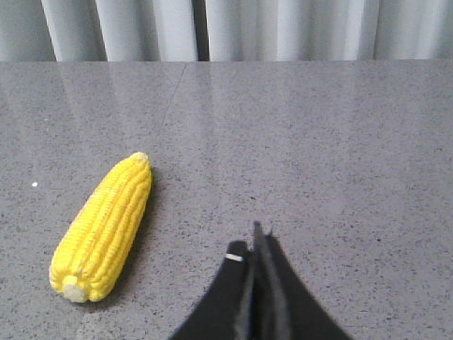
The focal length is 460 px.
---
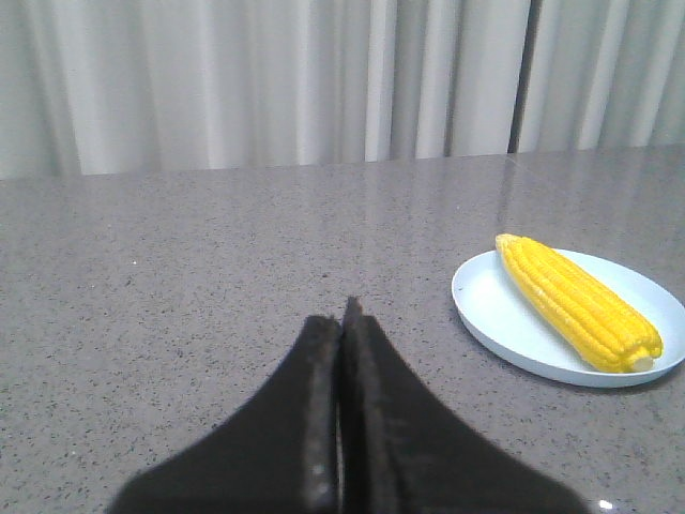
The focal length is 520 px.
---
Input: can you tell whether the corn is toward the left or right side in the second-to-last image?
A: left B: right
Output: A: left
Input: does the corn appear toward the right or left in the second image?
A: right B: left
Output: A: right
